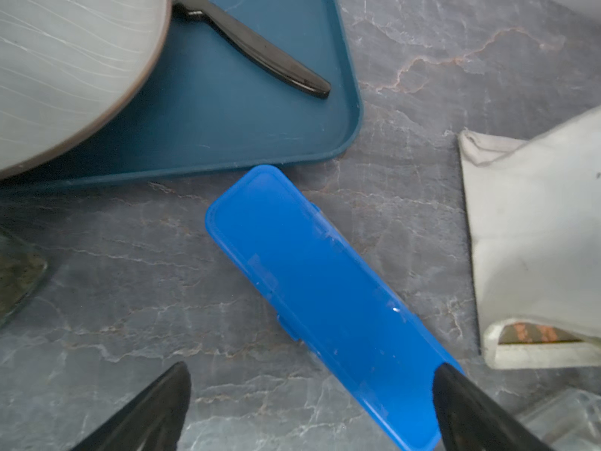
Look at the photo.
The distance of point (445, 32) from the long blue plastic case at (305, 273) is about 223mm.
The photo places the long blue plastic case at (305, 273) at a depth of 130mm.
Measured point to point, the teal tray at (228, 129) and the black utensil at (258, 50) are 55mm apart.
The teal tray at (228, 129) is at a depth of 158mm.
